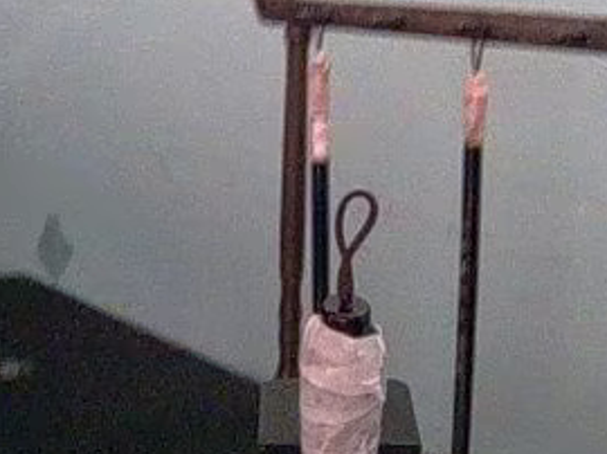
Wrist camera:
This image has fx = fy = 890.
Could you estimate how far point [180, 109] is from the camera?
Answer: 74.6 cm
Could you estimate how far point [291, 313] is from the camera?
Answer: 48.0 cm
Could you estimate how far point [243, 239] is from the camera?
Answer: 73.9 cm
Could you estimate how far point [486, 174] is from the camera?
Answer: 56.3 cm
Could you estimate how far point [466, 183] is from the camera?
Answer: 36.8 cm
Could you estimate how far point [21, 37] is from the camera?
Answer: 87.8 cm
